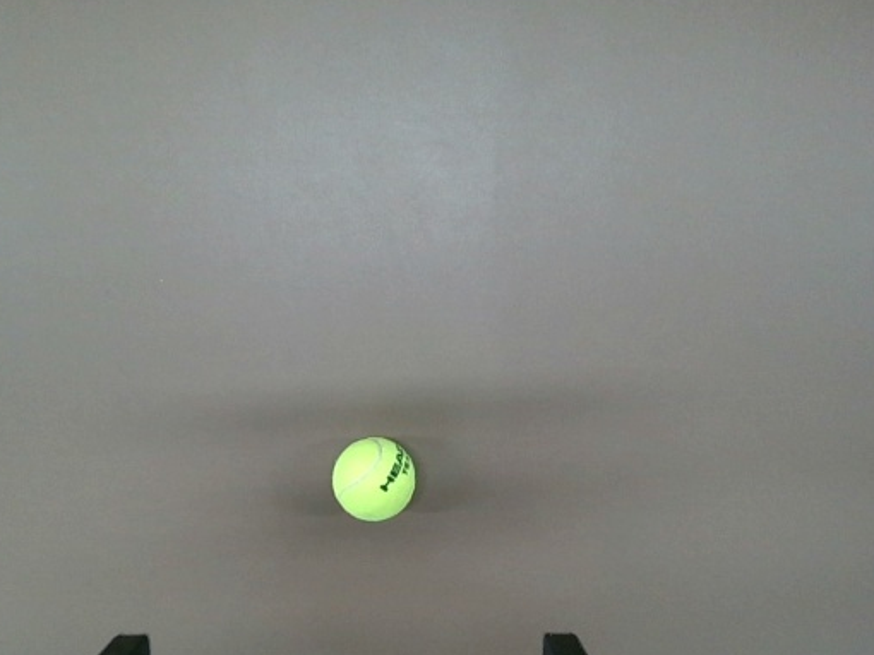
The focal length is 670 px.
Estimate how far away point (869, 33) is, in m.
0.49
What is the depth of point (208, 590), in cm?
59.2
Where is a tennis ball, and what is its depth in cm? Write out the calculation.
Position in the image: (374, 480)
Opposite edges: (331, 480), (417, 480)
Span in pixels = 417 - 331 = 86 px
Real span: about 6.4 cm
Depth = focal length * real span / span in pixels = 670 * 6.4 / 86 = 49.9 cm
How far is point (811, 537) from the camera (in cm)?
56.4
